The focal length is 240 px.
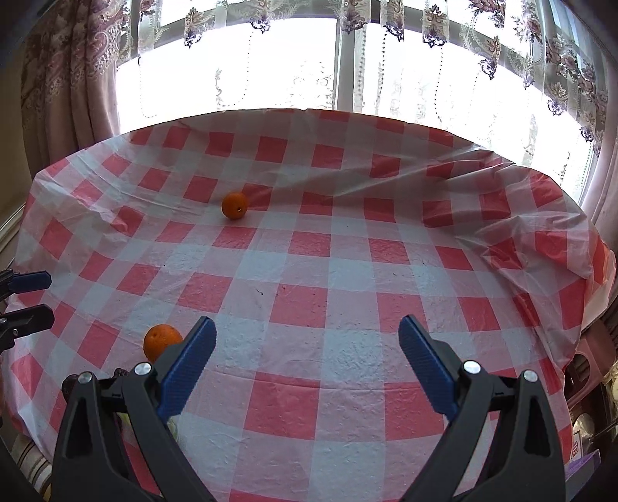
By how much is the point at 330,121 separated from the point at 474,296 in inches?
15.72

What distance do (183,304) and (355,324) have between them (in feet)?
0.625

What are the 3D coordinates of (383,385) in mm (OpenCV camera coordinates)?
(66, 116, 180)

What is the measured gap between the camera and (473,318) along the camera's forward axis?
0.762ft

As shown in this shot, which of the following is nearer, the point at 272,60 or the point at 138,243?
the point at 138,243

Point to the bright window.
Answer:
[247, 70]

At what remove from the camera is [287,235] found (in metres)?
0.350

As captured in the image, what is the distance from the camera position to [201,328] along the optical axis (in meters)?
0.097

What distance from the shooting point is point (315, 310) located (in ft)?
0.806

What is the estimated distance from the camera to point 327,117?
1.367 ft

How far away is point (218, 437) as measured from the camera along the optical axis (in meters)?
0.138

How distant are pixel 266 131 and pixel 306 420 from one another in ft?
1.556

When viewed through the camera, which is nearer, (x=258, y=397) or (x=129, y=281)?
(x=258, y=397)

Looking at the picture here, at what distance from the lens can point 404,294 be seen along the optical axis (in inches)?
10.44

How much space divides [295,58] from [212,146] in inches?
11.91

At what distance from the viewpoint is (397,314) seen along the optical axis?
0.796 feet

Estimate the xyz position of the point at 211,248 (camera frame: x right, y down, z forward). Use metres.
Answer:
(-0.139, -0.009, 0.322)

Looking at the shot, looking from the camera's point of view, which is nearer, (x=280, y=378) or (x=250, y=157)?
(x=280, y=378)
